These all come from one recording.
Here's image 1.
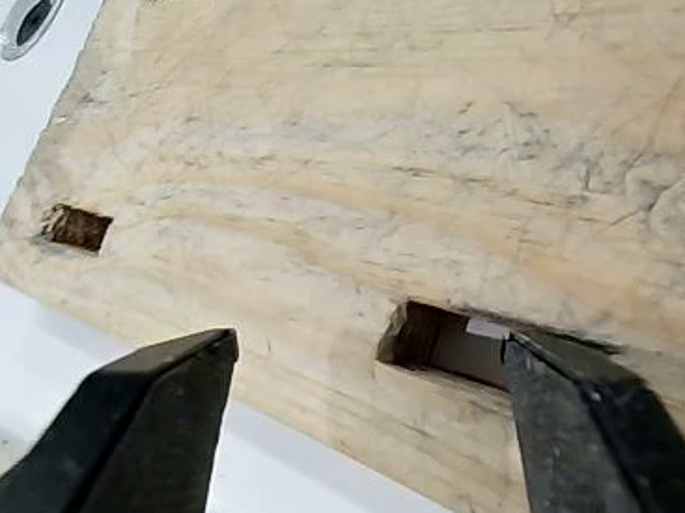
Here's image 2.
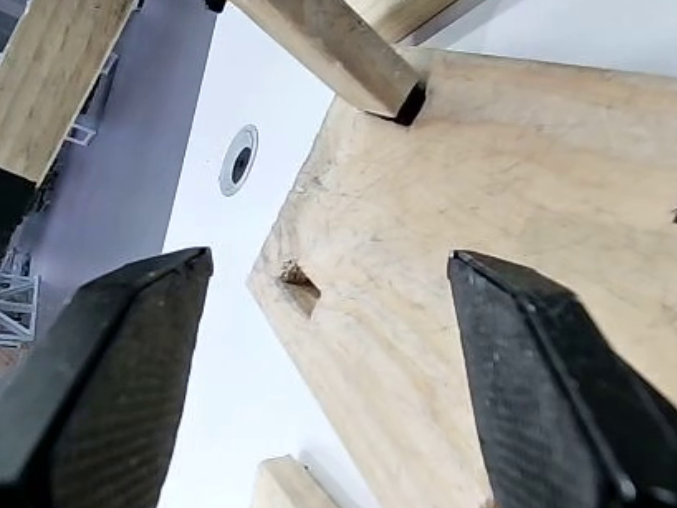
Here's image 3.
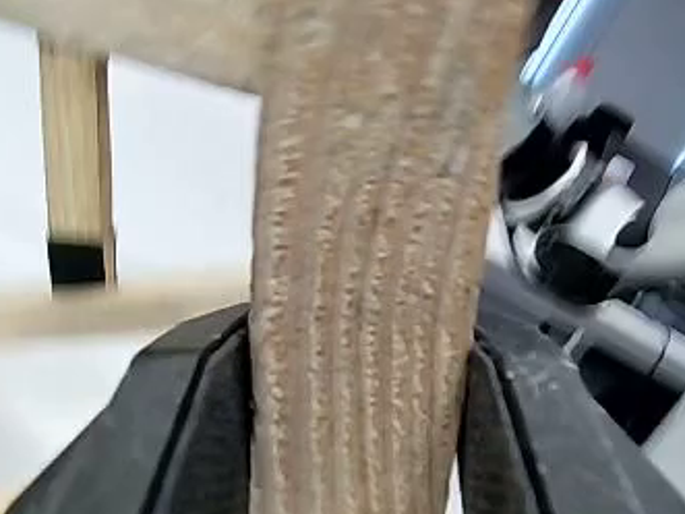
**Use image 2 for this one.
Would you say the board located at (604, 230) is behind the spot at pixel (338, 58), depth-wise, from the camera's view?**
no

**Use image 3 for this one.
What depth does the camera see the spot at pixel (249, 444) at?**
0.085 metres

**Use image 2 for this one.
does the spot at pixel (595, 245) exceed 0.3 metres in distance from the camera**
no

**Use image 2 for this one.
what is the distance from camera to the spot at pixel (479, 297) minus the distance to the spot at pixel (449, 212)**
-0.074 metres

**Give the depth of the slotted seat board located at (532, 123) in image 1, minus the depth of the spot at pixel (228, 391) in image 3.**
0.030 metres

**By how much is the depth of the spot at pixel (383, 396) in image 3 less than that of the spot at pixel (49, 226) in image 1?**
0.104 metres

